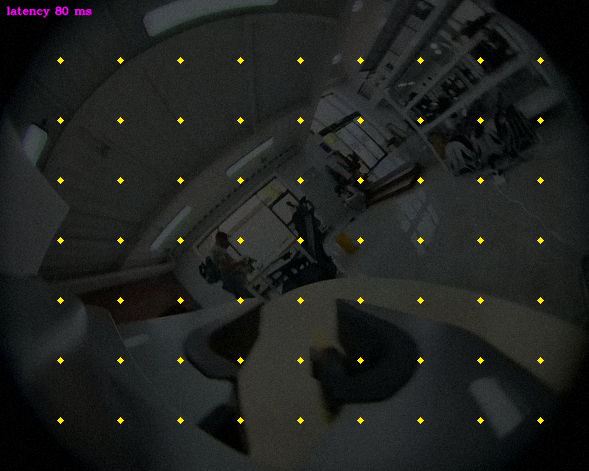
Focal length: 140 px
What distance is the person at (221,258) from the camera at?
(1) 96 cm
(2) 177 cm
2
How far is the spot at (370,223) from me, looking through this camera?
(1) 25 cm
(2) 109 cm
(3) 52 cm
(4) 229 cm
4
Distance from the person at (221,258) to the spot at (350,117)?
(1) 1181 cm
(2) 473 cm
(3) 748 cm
3
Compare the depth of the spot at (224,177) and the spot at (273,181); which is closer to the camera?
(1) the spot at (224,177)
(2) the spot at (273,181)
1
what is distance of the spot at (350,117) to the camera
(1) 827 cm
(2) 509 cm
2
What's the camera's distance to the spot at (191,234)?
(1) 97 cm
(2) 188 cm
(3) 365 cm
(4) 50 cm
3
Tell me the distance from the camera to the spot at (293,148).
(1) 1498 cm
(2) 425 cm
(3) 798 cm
2
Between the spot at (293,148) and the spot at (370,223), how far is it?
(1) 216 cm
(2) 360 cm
2
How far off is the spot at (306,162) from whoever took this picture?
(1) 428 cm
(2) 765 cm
1
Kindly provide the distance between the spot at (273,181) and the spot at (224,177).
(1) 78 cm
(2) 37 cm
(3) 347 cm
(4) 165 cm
4
